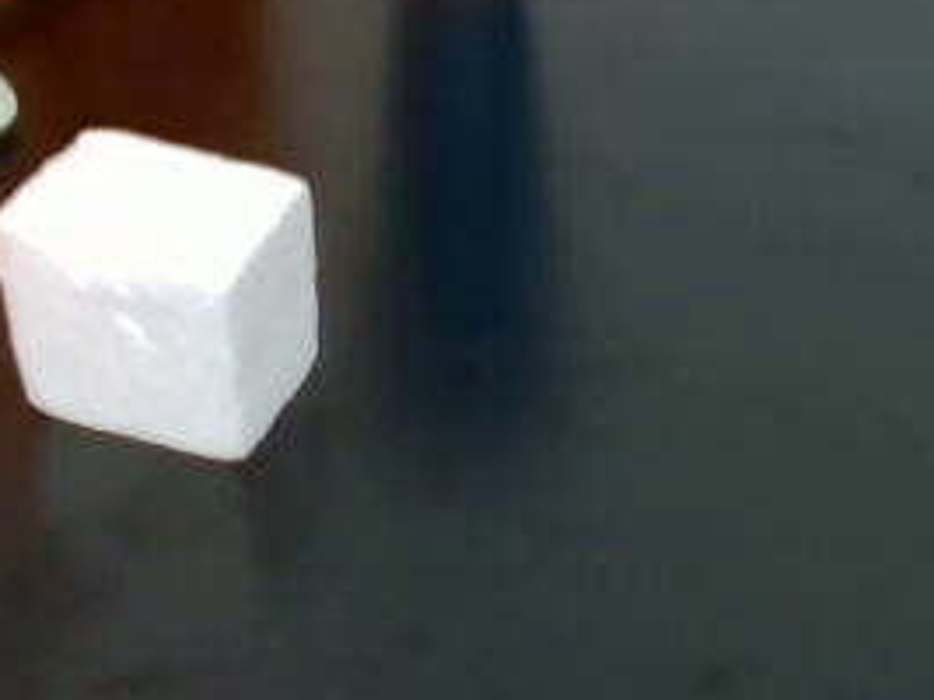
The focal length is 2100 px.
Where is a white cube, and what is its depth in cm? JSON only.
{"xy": [159, 264], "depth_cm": 24.5}
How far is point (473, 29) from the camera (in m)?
0.34
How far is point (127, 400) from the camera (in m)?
0.26
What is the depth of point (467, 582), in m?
0.25
